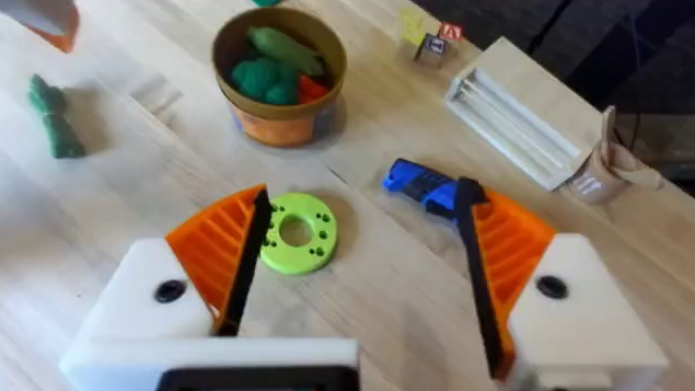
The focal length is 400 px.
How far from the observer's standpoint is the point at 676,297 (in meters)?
0.480

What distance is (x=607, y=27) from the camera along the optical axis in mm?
2023

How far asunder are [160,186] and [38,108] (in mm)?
156

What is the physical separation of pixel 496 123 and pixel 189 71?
0.407 meters

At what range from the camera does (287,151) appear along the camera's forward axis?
48.7cm

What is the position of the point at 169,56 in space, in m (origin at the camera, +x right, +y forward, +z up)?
(-0.232, 0.521, 0.181)

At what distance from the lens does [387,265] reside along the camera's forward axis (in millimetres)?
445

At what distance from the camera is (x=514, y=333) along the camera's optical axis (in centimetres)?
10.8

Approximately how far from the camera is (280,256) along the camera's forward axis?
16.27 inches

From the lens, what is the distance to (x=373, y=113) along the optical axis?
530mm

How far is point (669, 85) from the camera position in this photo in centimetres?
188.1

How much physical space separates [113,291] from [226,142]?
38.1 centimetres

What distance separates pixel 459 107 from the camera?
54.5 centimetres

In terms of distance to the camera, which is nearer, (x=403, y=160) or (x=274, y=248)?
(x=274, y=248)

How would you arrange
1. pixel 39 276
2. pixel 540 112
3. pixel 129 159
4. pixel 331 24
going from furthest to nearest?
pixel 331 24 > pixel 540 112 > pixel 129 159 > pixel 39 276

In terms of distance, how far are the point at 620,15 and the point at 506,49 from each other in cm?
209.5

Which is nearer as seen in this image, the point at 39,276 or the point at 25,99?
the point at 39,276

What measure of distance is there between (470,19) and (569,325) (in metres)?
2.052

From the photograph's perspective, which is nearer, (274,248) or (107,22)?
(274,248)

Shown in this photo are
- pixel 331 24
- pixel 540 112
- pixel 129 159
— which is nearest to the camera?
pixel 129 159

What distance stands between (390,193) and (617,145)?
0.290 m

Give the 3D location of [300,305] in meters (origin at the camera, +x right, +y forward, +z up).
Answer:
(-0.048, 0.414, -0.112)

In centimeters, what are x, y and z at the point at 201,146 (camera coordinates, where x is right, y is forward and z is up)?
(-17.1, 47.3, 5.8)
